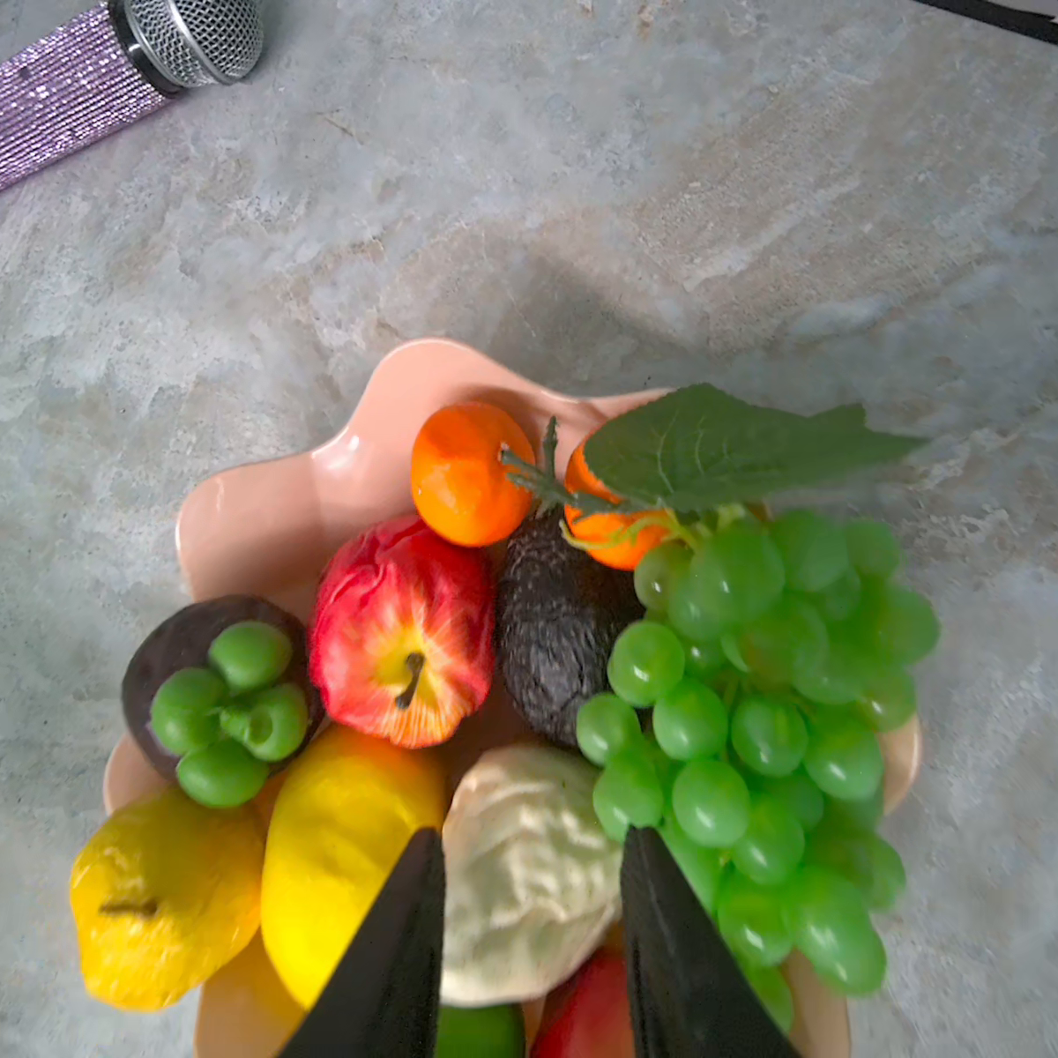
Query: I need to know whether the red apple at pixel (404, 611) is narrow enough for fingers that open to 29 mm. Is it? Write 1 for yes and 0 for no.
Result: 0
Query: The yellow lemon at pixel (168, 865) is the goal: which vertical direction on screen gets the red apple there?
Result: down
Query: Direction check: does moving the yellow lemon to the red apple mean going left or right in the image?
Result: right
